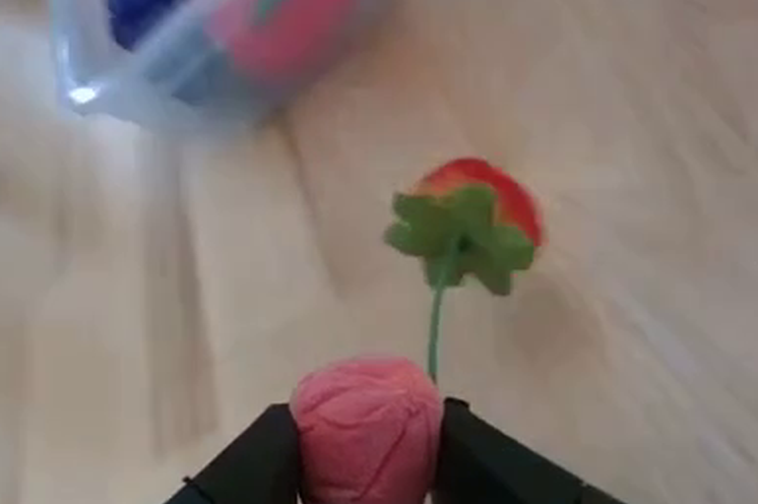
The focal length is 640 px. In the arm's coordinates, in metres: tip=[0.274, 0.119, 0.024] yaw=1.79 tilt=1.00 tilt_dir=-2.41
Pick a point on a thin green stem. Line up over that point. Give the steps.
Thin green stem: pixel (434, 327)
Going straight down, the gripper lands at: (361, 428)
Gap right in the image ≈ -0.001 m
Gap up in the image ≈ 0.033 m
Image right, in the arm's axes = (cos(yaw), sin(yaw)) = (cos(1.79), sin(1.79)) = (-0.217, 0.976)
Image up, in the arm's axes = (-sin(yaw), cos(yaw)) = (-0.976, -0.217)
Move = gap right × image right + gap up × image up = -0.001 × (-0.217, 0.976) + 0.033 × (-0.976, -0.217) = (-0.032, -0.008) m
New position = tip + move = (0.274, 0.119) + (-0.032, -0.008) = (0.242, 0.111) m
Length of the move = √((-0.032)² + (-0.008)²) = 0.033 m
Lined up before moving (within 0.02 m)? 0.033 ≥ 0.02, so no
